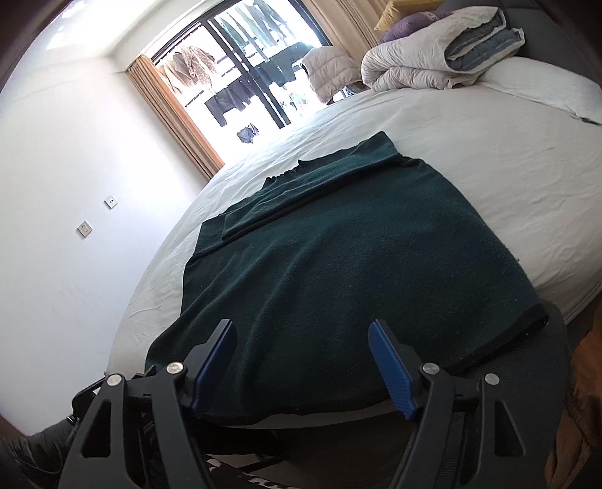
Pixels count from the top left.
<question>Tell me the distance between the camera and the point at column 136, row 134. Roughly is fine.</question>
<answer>1.6 metres</answer>
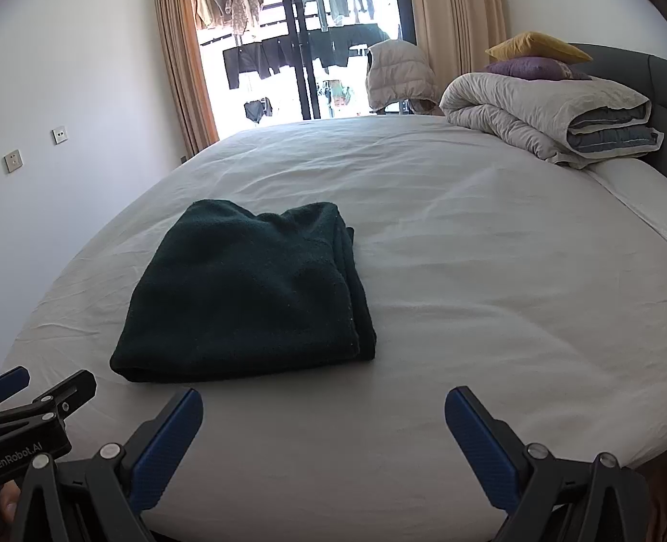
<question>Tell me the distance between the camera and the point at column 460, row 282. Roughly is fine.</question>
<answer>0.3 metres</answer>
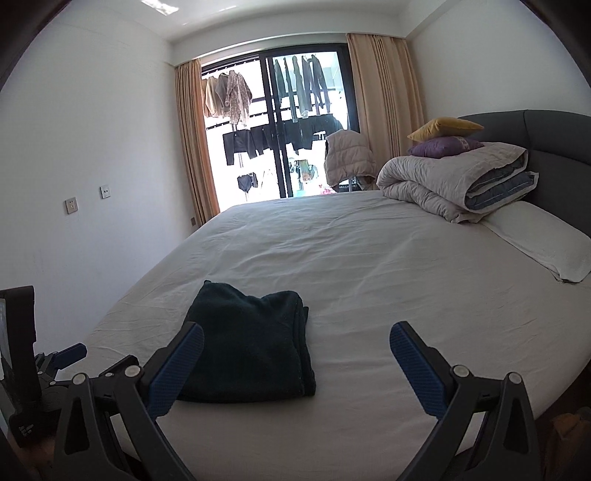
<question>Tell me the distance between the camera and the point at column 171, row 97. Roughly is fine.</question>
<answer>1.8 metres</answer>
